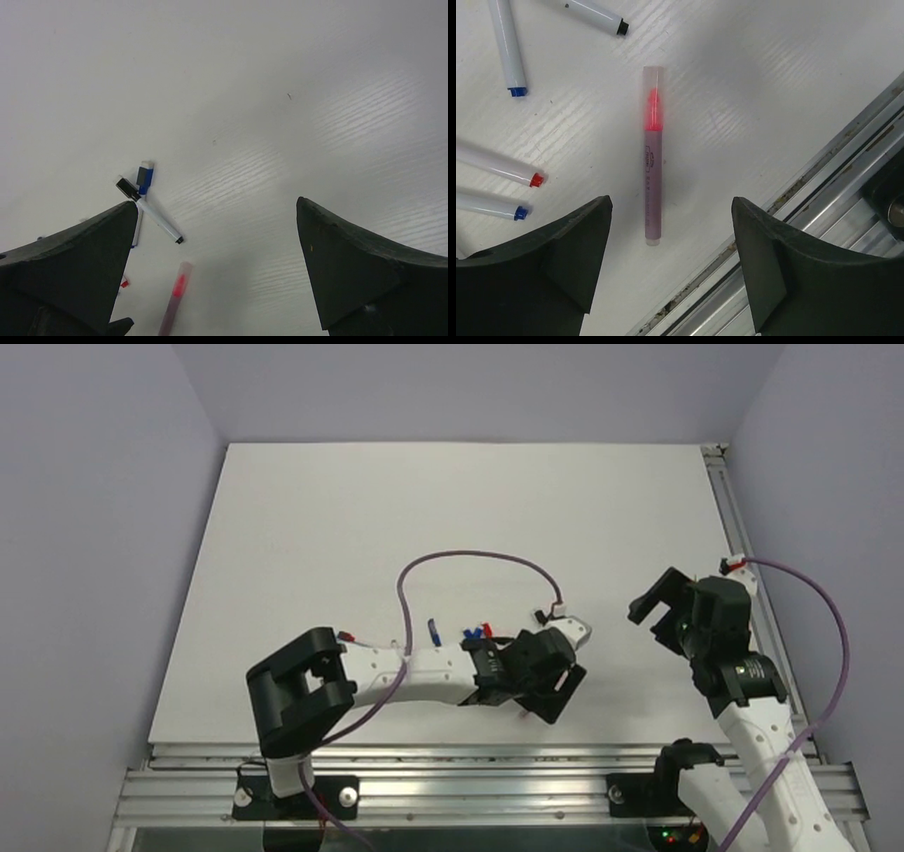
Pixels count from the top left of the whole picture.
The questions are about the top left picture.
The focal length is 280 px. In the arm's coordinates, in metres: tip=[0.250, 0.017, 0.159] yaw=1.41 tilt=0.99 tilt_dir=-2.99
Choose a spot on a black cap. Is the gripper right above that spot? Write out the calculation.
Black cap: pixel (127, 186)
Going straight down, the gripper lands at: (279, 194)
Error right in the picture: about -0.178 m
Error up in the picture: about 0.010 m
Picture right, in the arm's axes = (cos(yaw), sin(yaw)) = (cos(1.41), sin(1.41)) = (0.160, 0.987)
Picture up, in the arm's axes = (-sin(yaw), cos(yaw)) = (-0.987, 0.160)
Move = error right * picture right + error up * picture up = -0.178 * (0.160, 0.987) + 0.010 * (-0.987, 0.160) = (-0.038, -0.174) m
Target = tip + move = (0.250, 0.017) + (-0.038, -0.174) = (0.212, -0.157) m
Length of the move = sqrt((-0.038)^2 + (-0.174)^2) = 0.178 m
Lined up (within 0.02 m)? 0.178 >= 0.02, so no
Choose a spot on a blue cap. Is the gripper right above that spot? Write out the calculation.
Blue cap: pixel (144, 177)
Going straight down, the gripper lands at: (279, 194)
Error right in the picture: about -0.156 m
Error up in the picture: about 0.020 m
Picture right, in the arm's axes = (cos(yaw), sin(yaw)) = (cos(1.41), sin(1.41)) = (0.160, 0.987)
Picture up, in the arm's axes = (-sin(yaw), cos(yaw)) = (-0.987, 0.160)
Move = error right * picture right + error up * picture up = -0.156 * (0.160, 0.987) + 0.020 * (-0.987, 0.160) = (-0.045, -0.151) m
Target = tip + move = (0.250, 0.017) + (-0.045, -0.151) = (0.205, -0.134) m
Length of the move = sqrt((-0.045)^2 + (-0.151)^2) = 0.158 m
Lined up (within 0.02 m)? 0.158 >= 0.02, so no
